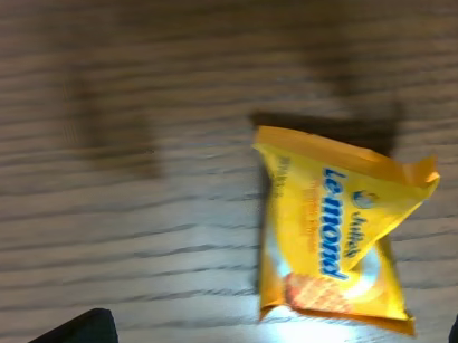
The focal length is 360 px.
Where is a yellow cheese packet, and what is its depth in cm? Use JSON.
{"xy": [345, 194], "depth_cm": 12.1}
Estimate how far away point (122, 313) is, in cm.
16.0
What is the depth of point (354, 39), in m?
0.13
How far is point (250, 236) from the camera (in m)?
0.15
